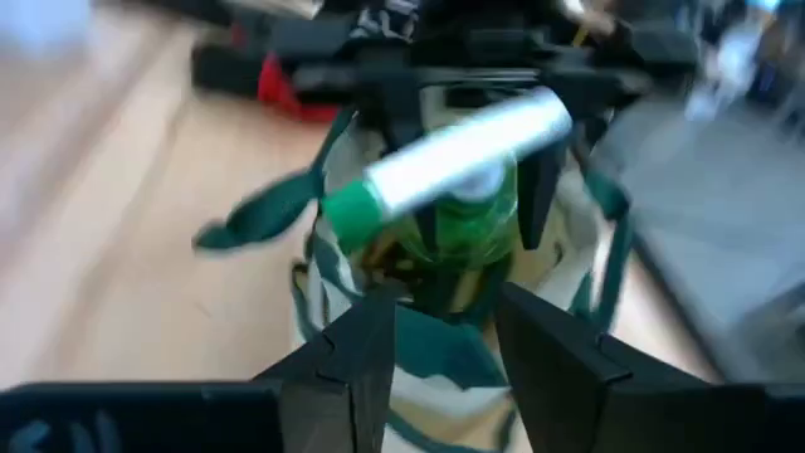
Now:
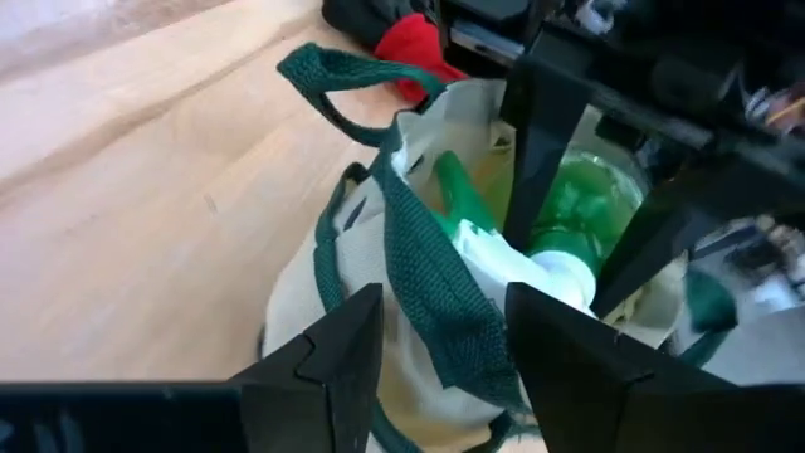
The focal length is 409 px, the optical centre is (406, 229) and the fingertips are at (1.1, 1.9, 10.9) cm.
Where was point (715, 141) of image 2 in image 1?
[541, 72]
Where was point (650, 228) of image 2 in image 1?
[534, 164]
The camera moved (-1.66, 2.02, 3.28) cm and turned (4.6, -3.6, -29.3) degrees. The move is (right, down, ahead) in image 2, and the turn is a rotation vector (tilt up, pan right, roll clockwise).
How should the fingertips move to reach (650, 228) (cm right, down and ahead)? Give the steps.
In image 1: (534, 164)
Lens distortion: small
With the camera's turn undone = (534, 164) rotated by (-4.6, 3.6, 29.3) degrees = (569, 273)
Shift in x = 569 - 650 = -81 px
Pixels from centre = 569 - 406 = 163 px
Depth = (focal length × move right - pixels from centre × move ahead) / shift = (409 × (-1.66) - 163 × 3.28) / (-81) = (-678.94 - 534.64) / (-81) = -1213.58 / (-81) = 15.0 cm
Right of the camera = (x - centre x) × depth / focal length = (650 - 406) × 15.0 / 409 = 8.9 cm
Down from the camera = (y - centre y) × depth / focal length = (228 - 229) × 15.0 / 409 = 0.0 cm
From the fingertips = (right, down, depth) - fingertips = (8.9, 0.0, 15.0) - (1.1, 1.9, 10.9) = (7.8, -1.9, 4.1) cm
Would the fingertips close on that exact spot? no
